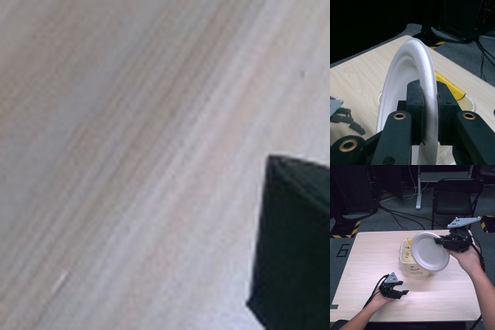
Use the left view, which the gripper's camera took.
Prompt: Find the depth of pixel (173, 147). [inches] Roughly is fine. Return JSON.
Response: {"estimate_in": 7}

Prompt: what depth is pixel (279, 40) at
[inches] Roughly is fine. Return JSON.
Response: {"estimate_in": 8}

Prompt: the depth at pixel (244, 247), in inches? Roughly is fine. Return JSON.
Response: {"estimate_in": 6}

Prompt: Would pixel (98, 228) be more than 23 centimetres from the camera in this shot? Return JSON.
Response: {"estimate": false}

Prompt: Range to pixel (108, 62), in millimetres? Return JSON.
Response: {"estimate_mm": 182}

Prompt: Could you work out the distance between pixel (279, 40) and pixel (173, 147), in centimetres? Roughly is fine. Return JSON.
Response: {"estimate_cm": 5}

